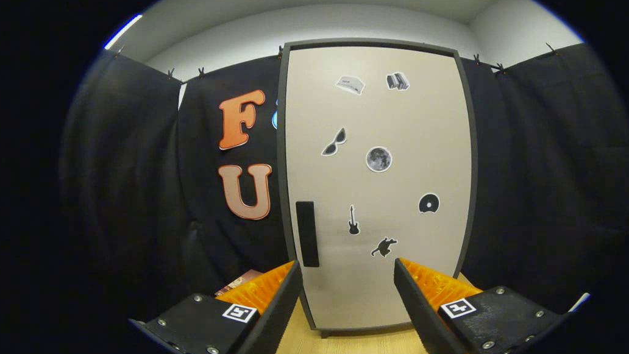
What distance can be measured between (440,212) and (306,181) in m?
0.27

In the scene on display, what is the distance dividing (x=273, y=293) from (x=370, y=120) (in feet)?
1.14

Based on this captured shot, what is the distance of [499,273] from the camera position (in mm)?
633

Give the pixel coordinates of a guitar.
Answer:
[351, 223]

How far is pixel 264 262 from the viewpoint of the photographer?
3.322ft

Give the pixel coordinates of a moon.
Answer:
[379,159]

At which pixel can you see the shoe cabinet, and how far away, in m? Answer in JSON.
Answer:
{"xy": [373, 184], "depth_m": 0.353}

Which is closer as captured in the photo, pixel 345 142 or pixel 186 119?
pixel 345 142

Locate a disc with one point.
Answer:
[429,203]

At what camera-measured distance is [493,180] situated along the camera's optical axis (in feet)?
2.47

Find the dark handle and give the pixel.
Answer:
(307, 234)

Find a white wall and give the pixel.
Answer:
[317, 20]

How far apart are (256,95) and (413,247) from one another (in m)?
1.02

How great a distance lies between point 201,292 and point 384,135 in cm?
135.1

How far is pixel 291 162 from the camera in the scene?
36.9 cm

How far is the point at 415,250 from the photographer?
34.3 centimetres

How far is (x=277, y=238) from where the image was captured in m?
0.99

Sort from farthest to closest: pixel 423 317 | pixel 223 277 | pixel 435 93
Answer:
pixel 223 277, pixel 435 93, pixel 423 317

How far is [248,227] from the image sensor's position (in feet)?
3.30

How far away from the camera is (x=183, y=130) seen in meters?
1.01

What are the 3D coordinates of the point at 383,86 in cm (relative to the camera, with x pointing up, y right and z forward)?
(20.5, 12.7, 33.8)

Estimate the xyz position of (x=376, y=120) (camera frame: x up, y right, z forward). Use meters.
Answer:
(0.124, 0.113, 0.349)

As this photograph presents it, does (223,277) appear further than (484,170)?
Yes
